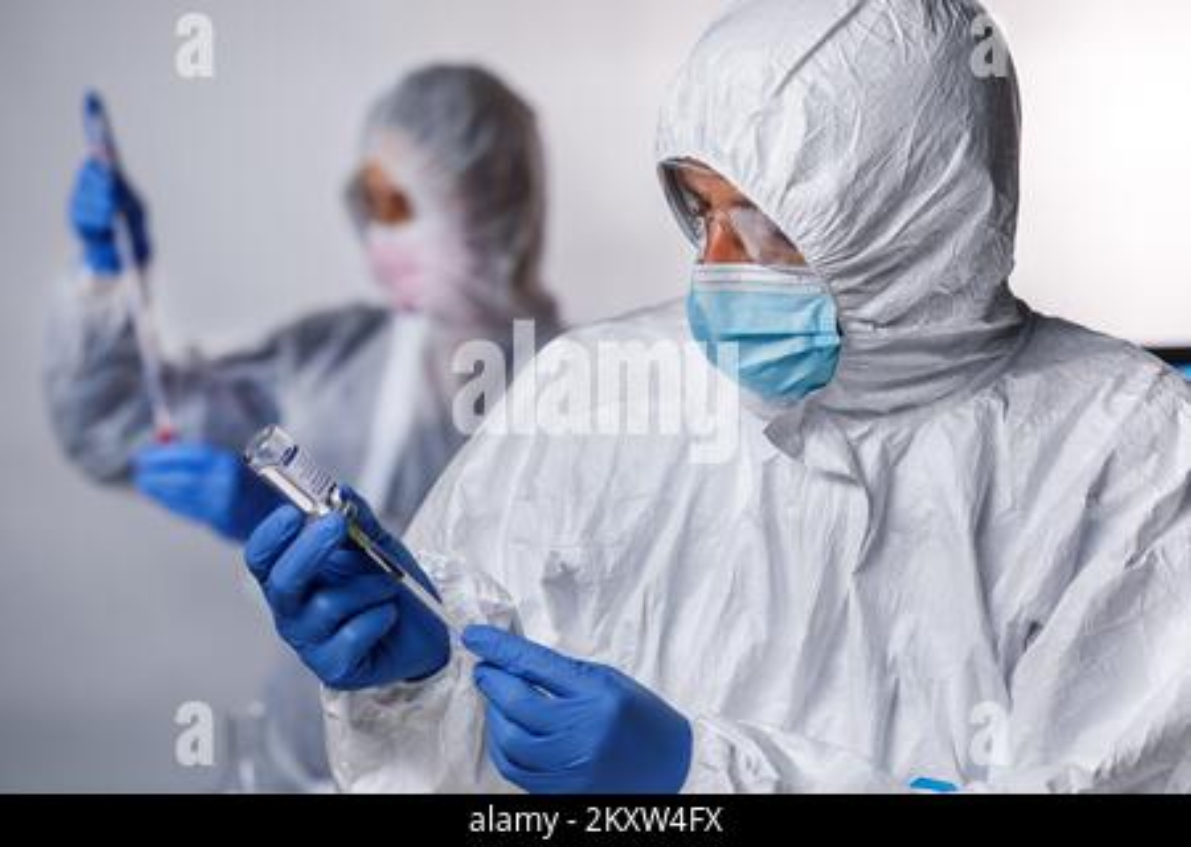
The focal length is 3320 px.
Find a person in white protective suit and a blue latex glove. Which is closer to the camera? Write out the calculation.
Person in white protective suit: pixel (326, 358), depth ≈ 340.2 cm
Blue latex glove: pixel (575, 723), depth ≈ 207.2 cm
Comparison: 207.2 < 340.2
Answer: blue latex glove
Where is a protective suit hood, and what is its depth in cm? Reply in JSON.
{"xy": [469, 189], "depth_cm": 334.6}
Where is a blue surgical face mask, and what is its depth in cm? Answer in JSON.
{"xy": [766, 326], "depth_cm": 219.0}
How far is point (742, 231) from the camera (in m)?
2.199
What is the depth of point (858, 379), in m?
2.209
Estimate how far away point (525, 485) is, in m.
2.243
